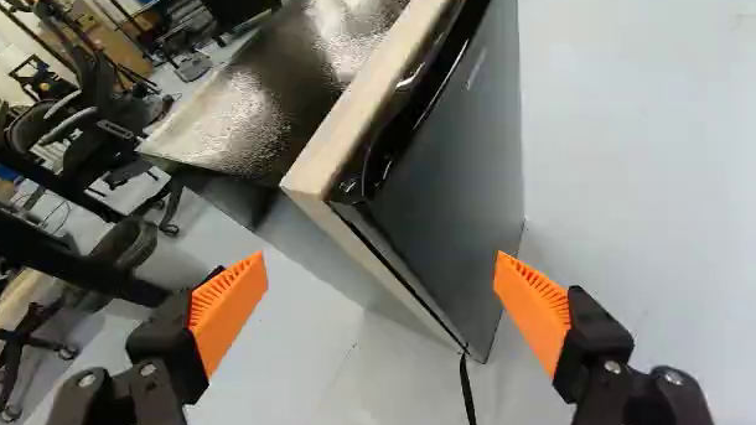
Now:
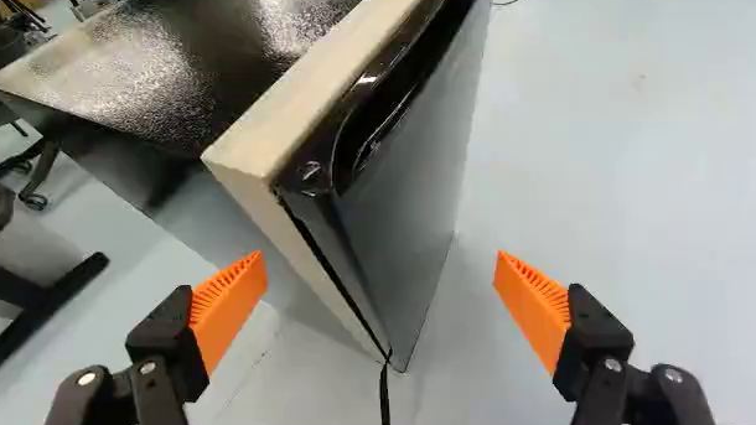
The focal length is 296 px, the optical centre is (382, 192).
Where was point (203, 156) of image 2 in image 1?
[281, 184]
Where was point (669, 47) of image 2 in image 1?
out of view
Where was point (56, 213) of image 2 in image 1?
[186, 237]
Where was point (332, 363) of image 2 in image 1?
[415, 354]
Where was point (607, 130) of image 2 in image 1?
[704, 85]
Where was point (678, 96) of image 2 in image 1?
out of view
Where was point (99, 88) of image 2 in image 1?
[211, 142]
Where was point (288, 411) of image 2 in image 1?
[379, 397]
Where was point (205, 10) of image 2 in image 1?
[271, 67]
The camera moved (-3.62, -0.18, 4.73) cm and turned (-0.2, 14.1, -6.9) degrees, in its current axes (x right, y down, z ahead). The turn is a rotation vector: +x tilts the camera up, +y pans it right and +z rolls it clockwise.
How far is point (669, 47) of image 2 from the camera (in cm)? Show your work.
In image 1: out of view, so can't triangulate
Depth by eye ~ 153.4 cm
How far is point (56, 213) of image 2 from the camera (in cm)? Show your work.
In image 1: (186, 237)
Lens distortion: too large to triangulate
Depth by eye ~ 121.7 cm
